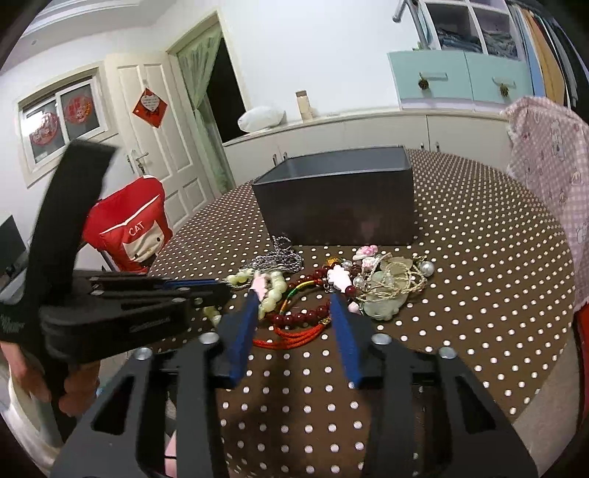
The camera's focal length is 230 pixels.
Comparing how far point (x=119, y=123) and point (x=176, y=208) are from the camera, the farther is point (x=176, y=208).
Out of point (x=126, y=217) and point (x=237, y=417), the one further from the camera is point (x=126, y=217).
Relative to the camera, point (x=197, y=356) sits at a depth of 6.3 cm.
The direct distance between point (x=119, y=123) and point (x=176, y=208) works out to 93.1 cm.
